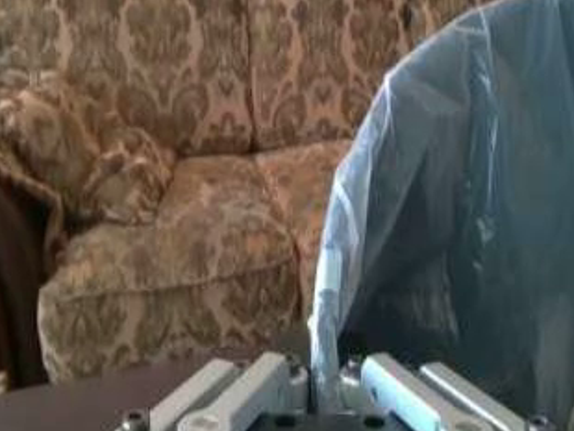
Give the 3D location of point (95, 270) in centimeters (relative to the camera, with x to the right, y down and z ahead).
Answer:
(-40.3, 8.5, 127.2)

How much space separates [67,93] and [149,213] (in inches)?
13.55

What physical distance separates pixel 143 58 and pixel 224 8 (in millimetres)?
275

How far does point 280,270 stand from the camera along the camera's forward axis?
1.330 meters

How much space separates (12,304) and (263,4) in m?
1.007

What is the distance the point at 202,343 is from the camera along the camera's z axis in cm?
130.1

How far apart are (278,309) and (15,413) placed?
617 millimetres

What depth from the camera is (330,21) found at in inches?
74.64

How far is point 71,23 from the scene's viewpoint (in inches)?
67.40

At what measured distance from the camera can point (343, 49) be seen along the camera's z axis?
6.268 ft

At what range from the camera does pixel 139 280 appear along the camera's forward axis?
126.9 centimetres

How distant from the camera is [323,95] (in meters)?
1.907

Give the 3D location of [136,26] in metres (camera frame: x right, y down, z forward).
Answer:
(-0.448, -0.421, 1.752)

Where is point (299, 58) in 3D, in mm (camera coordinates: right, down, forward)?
(36, -376, 1885)

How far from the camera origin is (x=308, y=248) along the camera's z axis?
1.357 meters

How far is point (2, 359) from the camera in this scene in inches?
50.08
